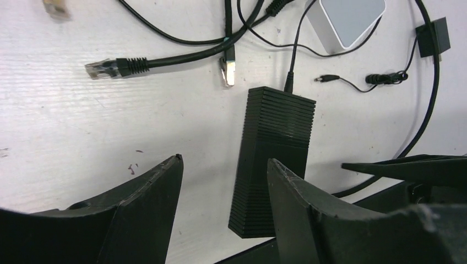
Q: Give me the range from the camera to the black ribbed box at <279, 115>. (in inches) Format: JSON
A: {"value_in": 8.8}
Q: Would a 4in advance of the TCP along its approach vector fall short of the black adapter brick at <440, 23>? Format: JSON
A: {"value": true}
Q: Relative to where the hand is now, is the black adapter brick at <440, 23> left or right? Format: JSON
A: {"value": "right"}
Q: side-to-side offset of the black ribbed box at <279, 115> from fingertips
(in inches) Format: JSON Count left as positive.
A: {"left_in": -1.9}
